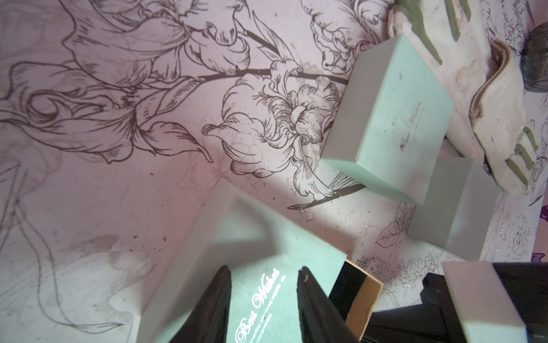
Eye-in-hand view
Question: In your own frame, how far and which ways do you need to move to touch the mint box at pixel (383, 144)? I need it in centimetres.
Answer: 8.4cm to the right, 4.1cm up and 6.5cm forward.

